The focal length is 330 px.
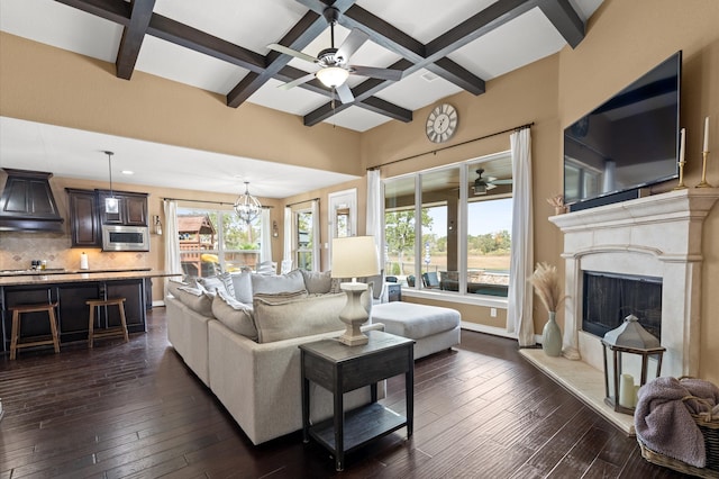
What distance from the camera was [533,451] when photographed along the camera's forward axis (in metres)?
2.01

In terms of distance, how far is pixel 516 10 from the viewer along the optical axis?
2840 mm

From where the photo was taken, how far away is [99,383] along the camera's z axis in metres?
3.08

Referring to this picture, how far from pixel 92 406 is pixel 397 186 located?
4987 millimetres

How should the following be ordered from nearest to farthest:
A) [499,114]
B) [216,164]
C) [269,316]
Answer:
[269,316], [499,114], [216,164]

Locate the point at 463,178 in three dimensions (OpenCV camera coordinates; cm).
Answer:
(156, -92, 496)

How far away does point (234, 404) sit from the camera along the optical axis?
2283mm

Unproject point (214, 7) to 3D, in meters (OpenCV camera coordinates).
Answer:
(-1.31, -2.09, 2.98)

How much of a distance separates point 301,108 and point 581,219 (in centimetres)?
417

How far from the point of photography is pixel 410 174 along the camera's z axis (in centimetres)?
570

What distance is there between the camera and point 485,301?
4.67 m

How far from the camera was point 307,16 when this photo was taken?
3072 mm

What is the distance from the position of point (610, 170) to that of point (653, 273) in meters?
0.91

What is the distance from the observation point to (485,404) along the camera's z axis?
2.61 meters

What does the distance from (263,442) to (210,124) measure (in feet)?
13.5

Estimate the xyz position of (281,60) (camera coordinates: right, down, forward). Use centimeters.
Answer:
(-83, -190, 352)

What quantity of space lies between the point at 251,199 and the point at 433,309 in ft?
16.8

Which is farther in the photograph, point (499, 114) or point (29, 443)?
point (499, 114)

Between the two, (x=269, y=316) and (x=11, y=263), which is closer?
(x=269, y=316)

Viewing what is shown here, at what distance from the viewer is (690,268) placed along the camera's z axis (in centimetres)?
221

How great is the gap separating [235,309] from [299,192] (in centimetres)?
628

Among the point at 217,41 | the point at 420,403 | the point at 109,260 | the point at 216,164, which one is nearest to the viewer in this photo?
the point at 420,403

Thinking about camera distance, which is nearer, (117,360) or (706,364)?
(706,364)
